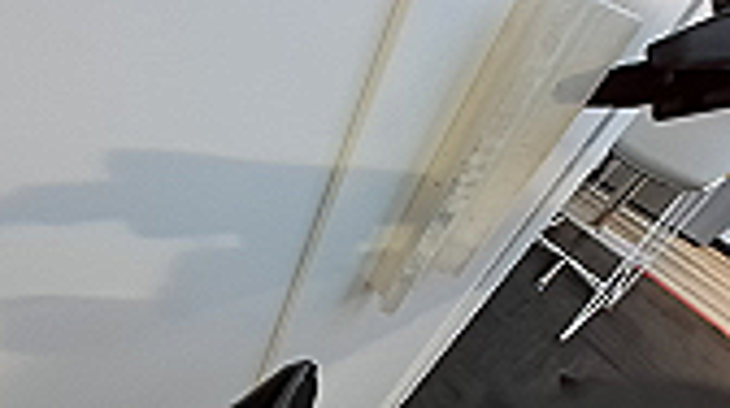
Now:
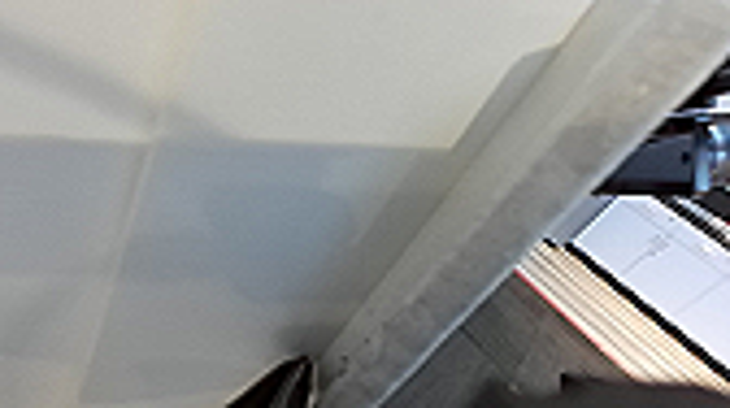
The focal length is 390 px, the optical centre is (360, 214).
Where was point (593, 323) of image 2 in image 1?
out of view
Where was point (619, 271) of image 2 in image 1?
out of view
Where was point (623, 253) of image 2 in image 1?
out of view
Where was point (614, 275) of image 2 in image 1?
out of view
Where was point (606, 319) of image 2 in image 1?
out of view
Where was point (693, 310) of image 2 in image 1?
out of view
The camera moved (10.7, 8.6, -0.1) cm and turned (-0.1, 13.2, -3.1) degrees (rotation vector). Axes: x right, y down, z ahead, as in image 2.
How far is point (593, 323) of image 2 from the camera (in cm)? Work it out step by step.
Match in image 1: out of view, so can't triangulate
Estimated depth ~ 244.3 cm
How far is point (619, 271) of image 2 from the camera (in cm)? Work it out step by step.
Match in image 1: out of view, so can't triangulate
Estimated depth ~ 304.5 cm
